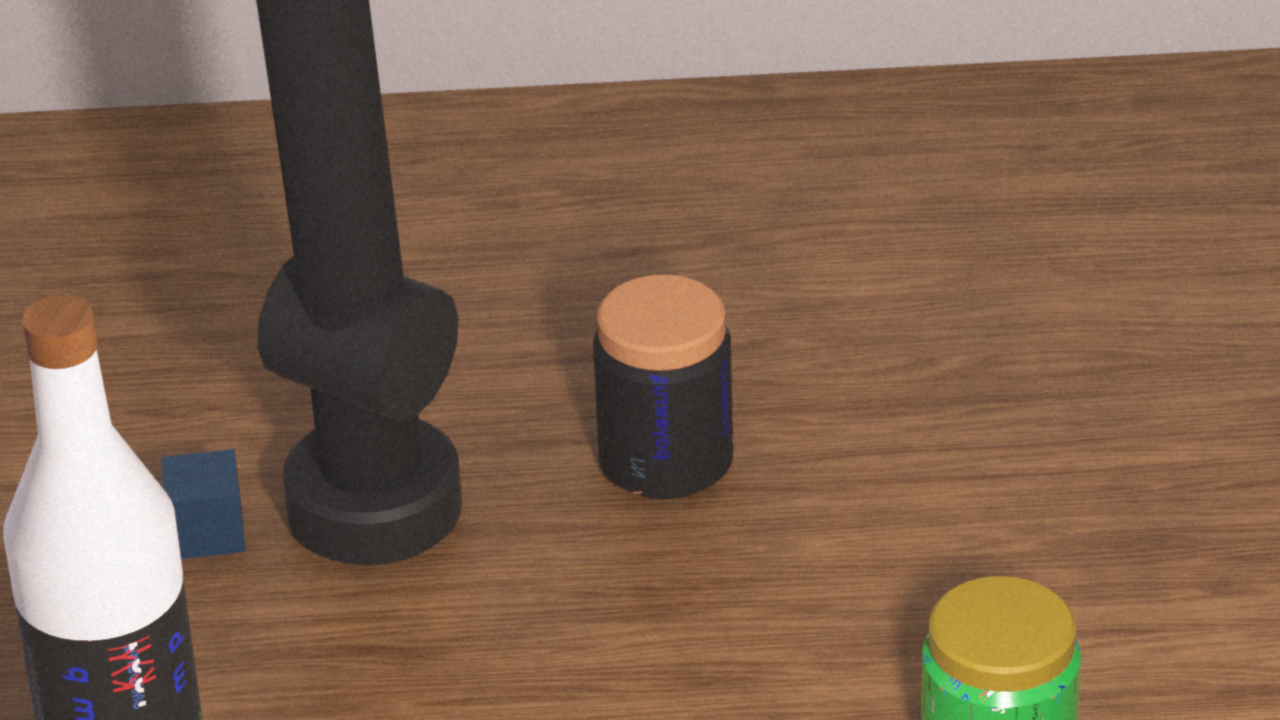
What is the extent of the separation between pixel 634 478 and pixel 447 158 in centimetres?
33.6

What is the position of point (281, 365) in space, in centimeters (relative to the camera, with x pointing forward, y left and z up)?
(195.0, 17.9, -0.3)

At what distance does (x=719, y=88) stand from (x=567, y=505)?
394 mm

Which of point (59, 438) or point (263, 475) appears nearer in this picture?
point (59, 438)

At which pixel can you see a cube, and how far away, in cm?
(205, 502), 198.3 cm

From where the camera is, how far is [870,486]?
203.3cm

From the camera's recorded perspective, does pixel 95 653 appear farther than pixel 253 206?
No

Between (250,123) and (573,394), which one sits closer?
(573,394)

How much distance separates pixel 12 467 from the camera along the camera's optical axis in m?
2.067

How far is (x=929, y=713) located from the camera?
1817mm

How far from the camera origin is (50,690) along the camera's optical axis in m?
1.758

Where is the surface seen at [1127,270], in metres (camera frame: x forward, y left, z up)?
(2.174, -0.271, 0.050)

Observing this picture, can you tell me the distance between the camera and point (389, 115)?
7.607 feet

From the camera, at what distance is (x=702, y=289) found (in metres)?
2.004

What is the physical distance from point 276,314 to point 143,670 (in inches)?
9.90

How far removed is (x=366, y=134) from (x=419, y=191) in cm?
40.2

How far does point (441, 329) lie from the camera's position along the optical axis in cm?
195.0

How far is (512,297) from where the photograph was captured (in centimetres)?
217.2
